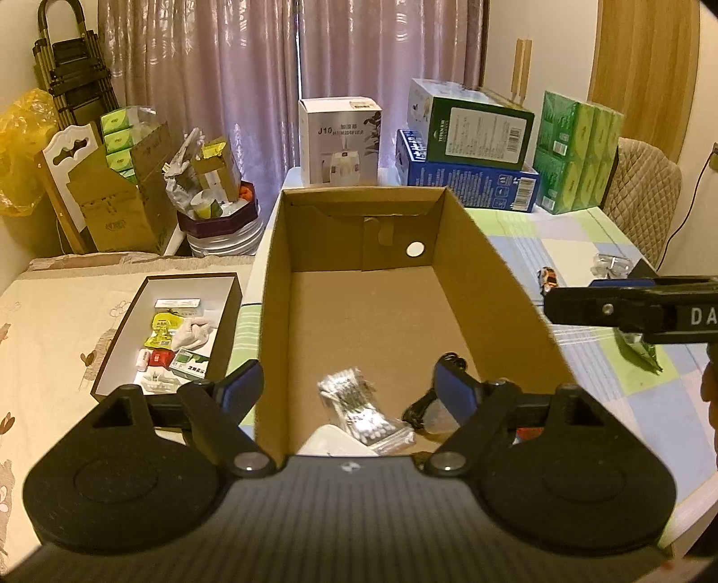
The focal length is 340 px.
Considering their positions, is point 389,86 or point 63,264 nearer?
point 63,264

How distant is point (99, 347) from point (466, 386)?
0.90m

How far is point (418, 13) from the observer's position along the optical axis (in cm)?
109.1

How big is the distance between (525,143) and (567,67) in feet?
1.54

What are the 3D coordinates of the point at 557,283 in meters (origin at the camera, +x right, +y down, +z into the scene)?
(0.336, -0.001, 0.469)

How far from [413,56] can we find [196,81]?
3.347 ft

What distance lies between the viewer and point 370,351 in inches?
14.62

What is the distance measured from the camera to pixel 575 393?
7.6 cm

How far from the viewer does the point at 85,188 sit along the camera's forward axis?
2.626ft

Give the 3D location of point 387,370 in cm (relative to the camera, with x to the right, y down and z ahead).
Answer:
(4.0, 9.4, 35.3)

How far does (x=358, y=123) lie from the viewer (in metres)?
0.54

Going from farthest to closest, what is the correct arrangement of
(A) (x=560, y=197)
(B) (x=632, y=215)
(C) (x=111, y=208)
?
(C) (x=111, y=208) > (B) (x=632, y=215) > (A) (x=560, y=197)

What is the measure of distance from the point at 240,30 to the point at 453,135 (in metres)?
1.25

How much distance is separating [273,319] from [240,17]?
1.52m

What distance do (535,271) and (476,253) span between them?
0.738 feet

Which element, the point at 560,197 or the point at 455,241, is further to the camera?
the point at 560,197

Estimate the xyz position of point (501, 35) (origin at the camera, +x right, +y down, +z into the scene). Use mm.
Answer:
(615, -1009, 978)

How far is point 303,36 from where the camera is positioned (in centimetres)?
115.2

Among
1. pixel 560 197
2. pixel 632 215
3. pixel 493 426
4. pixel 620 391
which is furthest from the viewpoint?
pixel 632 215

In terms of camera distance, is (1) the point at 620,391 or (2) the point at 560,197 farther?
(2) the point at 560,197

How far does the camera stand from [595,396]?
309 mm

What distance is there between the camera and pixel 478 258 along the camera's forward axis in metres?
0.34

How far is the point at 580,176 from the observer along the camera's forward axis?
598 millimetres
